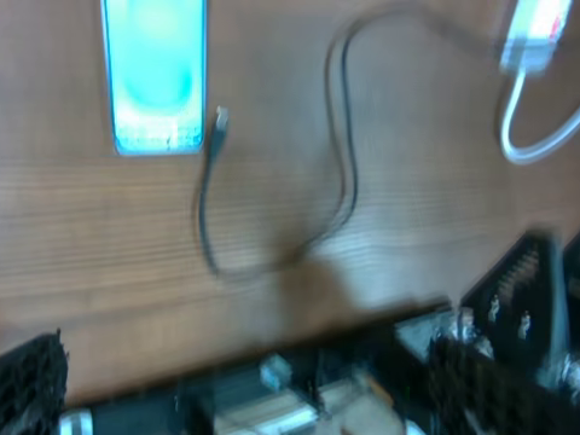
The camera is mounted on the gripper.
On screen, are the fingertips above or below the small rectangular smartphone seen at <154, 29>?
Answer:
below
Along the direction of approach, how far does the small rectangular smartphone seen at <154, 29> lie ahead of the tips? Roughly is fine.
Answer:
0.24 metres
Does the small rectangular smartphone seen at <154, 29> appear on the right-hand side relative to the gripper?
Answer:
no
